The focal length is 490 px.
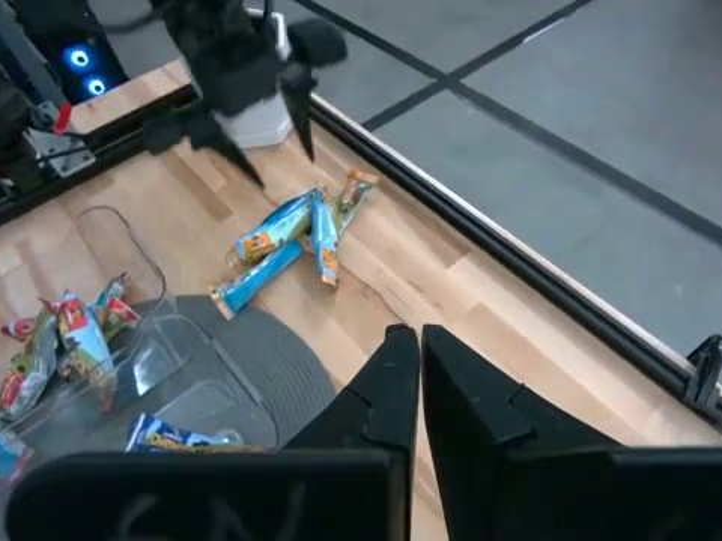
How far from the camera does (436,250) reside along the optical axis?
57.0 centimetres

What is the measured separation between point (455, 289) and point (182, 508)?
1.690 ft

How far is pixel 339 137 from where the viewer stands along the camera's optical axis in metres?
0.699

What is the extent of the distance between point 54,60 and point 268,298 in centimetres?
171.0

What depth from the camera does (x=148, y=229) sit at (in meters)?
0.634

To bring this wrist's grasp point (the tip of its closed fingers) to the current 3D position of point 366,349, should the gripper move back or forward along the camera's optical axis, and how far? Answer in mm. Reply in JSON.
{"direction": "forward", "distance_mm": 397}

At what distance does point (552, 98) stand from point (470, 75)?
378 millimetres

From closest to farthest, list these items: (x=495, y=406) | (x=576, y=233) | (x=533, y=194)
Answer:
(x=495, y=406) → (x=576, y=233) → (x=533, y=194)

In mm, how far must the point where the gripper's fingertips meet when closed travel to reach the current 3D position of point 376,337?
407

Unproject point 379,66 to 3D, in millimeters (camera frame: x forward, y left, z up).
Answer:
(2260, -89, 944)

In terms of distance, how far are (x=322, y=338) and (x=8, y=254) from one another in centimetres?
42.8

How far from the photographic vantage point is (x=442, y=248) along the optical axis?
0.571 metres

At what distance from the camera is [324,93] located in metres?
2.172

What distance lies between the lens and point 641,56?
7.045 ft

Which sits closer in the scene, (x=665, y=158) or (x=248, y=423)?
(x=248, y=423)

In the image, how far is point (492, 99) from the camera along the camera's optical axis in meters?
2.049

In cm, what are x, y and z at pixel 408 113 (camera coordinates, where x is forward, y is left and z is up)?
(203.7, -20.0, 65.7)

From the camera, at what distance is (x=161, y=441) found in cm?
42.8

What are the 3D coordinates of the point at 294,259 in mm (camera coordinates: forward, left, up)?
(572, 76, 13)

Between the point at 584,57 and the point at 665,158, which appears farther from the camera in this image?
the point at 584,57

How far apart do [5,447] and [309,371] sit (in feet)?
0.930

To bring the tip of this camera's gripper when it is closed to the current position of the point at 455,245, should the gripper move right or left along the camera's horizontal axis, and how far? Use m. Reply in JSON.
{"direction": "right", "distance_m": 0.095}

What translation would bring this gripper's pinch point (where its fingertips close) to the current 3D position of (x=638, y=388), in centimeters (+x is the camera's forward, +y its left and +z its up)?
(34.2, -24.7, -9.4)

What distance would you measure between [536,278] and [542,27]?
2287 millimetres

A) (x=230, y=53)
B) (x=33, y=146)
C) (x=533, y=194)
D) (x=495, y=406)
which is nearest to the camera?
(x=495, y=406)

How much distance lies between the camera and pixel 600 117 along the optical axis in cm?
193.1

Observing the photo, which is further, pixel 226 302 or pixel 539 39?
pixel 539 39
